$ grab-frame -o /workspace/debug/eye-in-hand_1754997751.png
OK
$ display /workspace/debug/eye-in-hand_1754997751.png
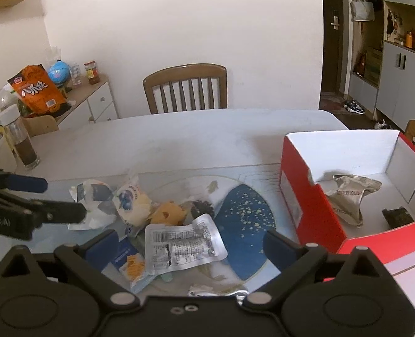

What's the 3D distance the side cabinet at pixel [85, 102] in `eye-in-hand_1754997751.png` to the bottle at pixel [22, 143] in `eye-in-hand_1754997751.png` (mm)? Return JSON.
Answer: {"answer_mm": 525}
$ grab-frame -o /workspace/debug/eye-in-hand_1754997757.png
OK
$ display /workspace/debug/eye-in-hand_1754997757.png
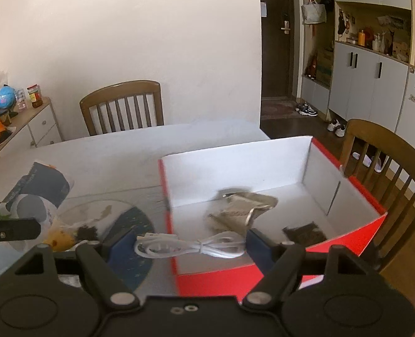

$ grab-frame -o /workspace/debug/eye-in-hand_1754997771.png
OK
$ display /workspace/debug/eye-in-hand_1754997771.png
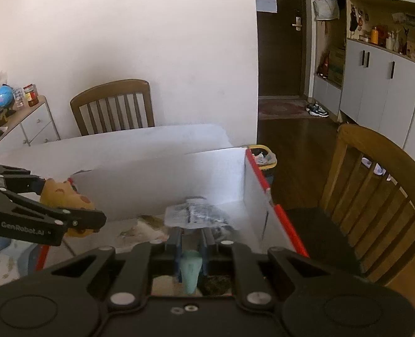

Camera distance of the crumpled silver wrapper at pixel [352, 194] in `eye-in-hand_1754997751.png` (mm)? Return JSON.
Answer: {"answer_mm": 321}
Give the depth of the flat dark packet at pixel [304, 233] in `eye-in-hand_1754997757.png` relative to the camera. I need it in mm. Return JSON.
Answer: {"answer_mm": 316}
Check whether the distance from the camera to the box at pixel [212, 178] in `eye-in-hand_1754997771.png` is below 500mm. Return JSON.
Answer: {"answer": true}
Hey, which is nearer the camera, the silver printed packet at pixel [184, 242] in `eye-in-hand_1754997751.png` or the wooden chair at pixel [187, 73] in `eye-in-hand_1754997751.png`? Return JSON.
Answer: {"answer": "silver printed packet"}
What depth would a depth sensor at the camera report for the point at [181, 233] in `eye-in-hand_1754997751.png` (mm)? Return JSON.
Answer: {"answer_mm": 301}
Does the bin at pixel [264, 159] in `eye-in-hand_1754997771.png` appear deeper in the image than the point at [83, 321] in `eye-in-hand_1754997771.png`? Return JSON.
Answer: {"answer": true}
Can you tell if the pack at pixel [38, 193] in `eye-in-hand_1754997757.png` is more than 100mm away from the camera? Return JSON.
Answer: {"answer": true}
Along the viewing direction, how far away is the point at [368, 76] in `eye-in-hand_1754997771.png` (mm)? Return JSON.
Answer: {"answer_mm": 1583}
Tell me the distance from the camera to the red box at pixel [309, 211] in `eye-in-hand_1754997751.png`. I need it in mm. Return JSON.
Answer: {"answer_mm": 284}
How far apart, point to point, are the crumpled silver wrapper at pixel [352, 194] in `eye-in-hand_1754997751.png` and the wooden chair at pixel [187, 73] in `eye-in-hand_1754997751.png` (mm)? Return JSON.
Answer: {"answer_mm": 1074}
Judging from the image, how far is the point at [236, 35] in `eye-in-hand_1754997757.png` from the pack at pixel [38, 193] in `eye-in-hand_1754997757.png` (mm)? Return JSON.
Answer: {"answer_mm": 1278}
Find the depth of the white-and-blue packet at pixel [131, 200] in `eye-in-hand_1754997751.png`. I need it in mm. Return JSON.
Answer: {"answer_mm": 339}
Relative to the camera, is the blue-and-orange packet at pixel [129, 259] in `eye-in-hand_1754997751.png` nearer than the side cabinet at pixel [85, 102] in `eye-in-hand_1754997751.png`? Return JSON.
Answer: {"answer": true}
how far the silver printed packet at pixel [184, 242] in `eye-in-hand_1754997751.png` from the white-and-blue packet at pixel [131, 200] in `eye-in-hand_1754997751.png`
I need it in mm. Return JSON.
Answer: {"answer_mm": 108}
